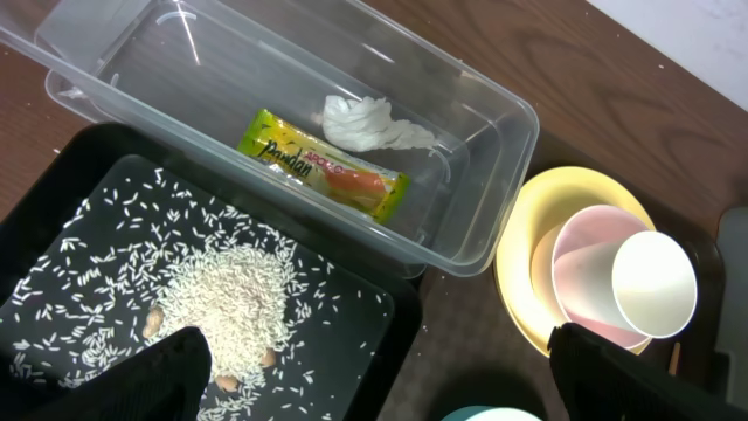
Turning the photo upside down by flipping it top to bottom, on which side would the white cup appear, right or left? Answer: right
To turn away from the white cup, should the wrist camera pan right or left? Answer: left
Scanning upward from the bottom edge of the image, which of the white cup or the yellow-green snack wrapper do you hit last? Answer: the yellow-green snack wrapper
